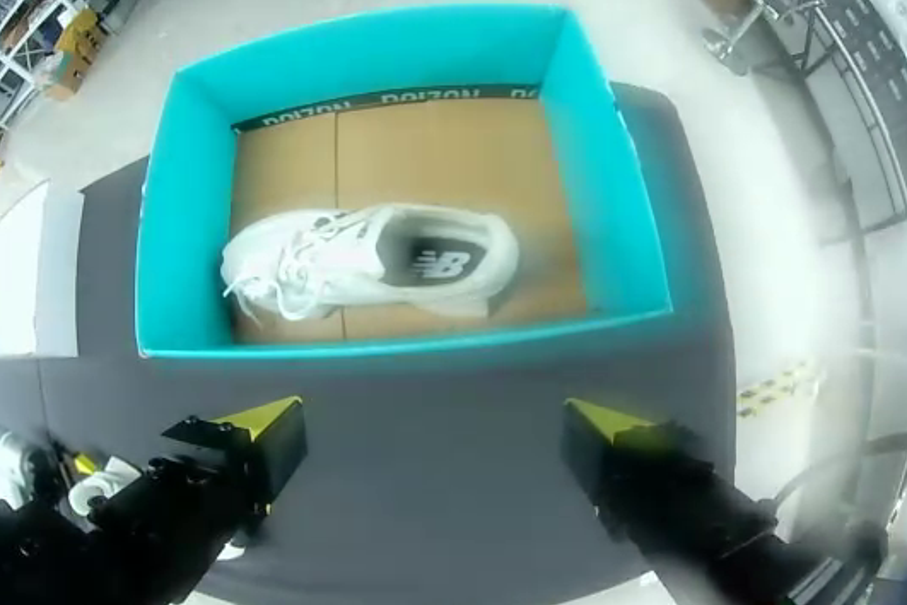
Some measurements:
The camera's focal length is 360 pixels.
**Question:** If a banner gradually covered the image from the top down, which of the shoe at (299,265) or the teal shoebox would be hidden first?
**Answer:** The teal shoebox

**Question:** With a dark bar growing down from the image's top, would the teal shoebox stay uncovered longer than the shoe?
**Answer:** No

